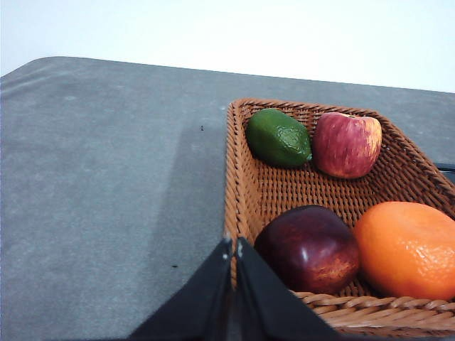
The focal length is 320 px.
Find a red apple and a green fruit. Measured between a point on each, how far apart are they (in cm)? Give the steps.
Red apple: pixel (346, 140), depth: about 32.7 cm
Green fruit: pixel (277, 138), depth: about 34.9 cm
Offset in the image plane: about 6.7 cm
Depth offset = 34.9 - 32.7 = 2.2 cm
Straight-line distance = sqrt(offset in the image plane^2 + depth offset^2) = sqrt(6.7^2 + 2.2^2) = 7.1 cm
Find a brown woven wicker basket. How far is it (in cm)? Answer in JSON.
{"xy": [261, 191], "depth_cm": 33.3}
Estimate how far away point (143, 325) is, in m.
0.07
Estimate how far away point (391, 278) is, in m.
0.21
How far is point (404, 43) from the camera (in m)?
0.68
